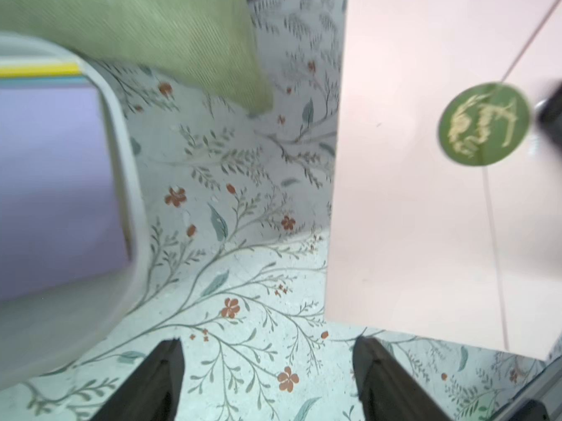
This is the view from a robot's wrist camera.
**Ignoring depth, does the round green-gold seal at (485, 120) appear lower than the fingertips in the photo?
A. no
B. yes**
A

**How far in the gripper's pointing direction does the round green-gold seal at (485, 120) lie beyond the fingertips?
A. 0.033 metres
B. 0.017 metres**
A

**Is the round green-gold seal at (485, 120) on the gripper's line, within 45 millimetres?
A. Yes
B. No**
B

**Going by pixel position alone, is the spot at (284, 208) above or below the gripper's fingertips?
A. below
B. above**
B

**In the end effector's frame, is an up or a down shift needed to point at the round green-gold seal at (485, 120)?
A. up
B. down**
A

